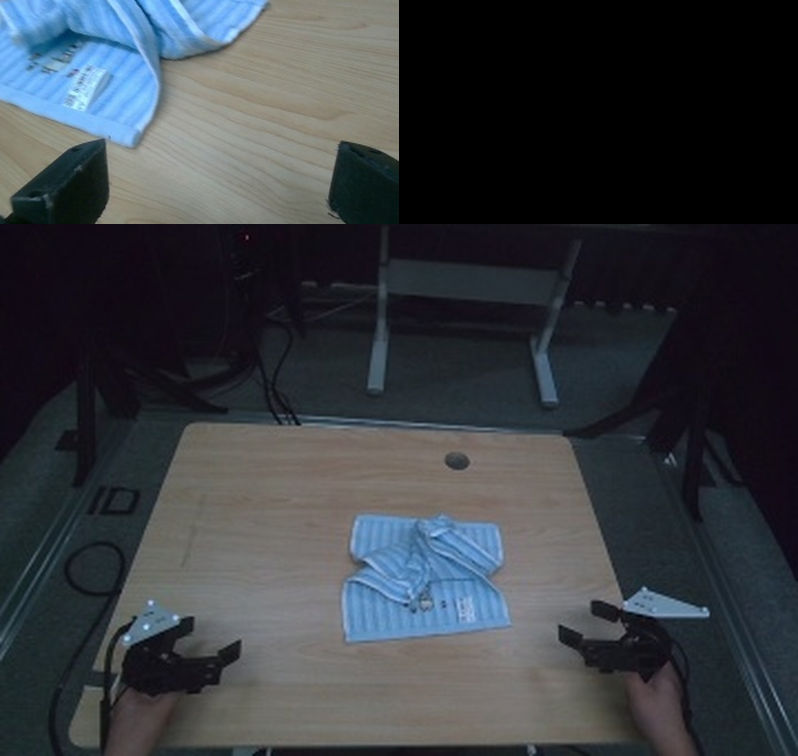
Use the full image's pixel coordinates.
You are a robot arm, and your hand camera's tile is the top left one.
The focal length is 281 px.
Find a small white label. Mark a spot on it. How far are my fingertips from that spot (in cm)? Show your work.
Where the fingertips would meet: at (213, 159), depth ≈ 11.2 cm
Small white label: at (86, 86), depth ≈ 21.9 cm
Forward = object depth − fingertip depth = 21.9 − 11.2 = 10.7 cm
Right of the fingertips ≈ -9.1 cm
Down from the fingertips ≈ -5.0 cm
Distance = √(forward² + right² + down²) = √(10.7² + (-9.1)² + (-5.0)²) = 14.9 cm
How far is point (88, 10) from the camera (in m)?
0.235
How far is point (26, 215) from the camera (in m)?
0.063
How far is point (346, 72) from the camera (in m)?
0.195
